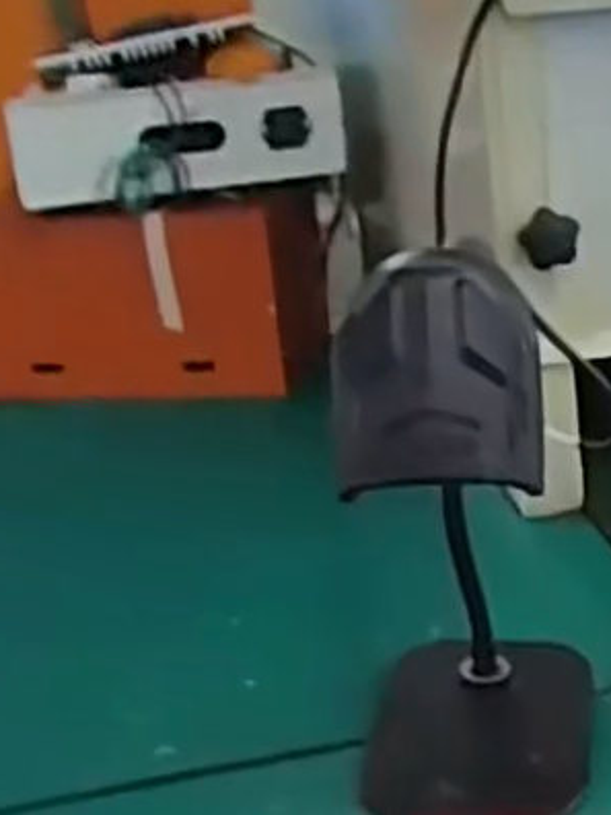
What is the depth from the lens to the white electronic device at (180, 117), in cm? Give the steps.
Opposite edges: (10, 153), (342, 113)
Physical size across the view ≈ 26.5 cm
Size in pixels = √((342 − 10)² + (153 − 113)²) = 334 px
Focal length ≈ 1340 px
Depth = focal length × physical size ÷ size in pixels = 1340 × 26.5 ÷ 334 = 106.3 cm
